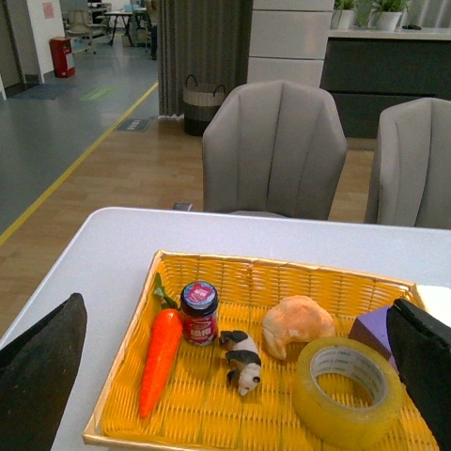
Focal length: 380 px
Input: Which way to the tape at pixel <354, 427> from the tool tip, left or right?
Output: Right!
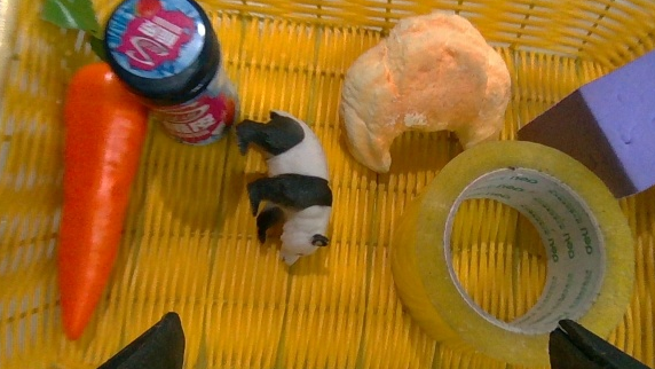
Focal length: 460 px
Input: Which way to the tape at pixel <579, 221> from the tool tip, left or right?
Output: Right!
